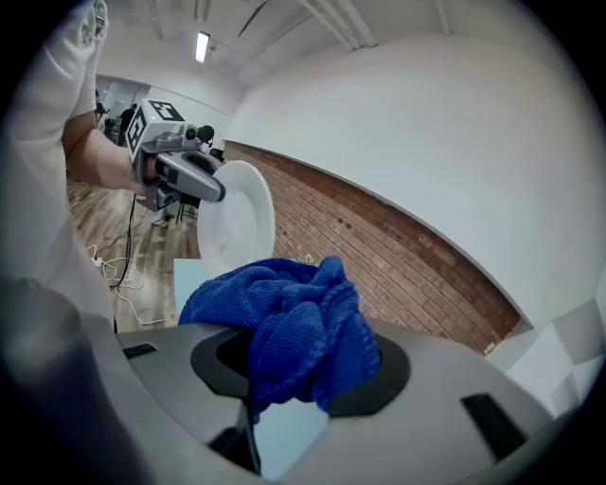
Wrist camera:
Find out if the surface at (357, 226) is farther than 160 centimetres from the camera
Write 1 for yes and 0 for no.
0
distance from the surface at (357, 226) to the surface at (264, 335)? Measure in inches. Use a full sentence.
The estimated distance from the surface at (264, 335) to the surface at (357, 226) is 32.9 inches.
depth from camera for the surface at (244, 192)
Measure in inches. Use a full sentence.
The camera is separated from the surface at (244, 192) by 5.1 inches.
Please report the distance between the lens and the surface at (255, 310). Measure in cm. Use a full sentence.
In camera coordinates, the surface at (255, 310) has a depth of 7.8 centimetres.
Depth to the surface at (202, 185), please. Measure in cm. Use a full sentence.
The camera sees the surface at (202, 185) at a depth of 13.5 centimetres.
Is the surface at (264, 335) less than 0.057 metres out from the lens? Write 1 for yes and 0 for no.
0
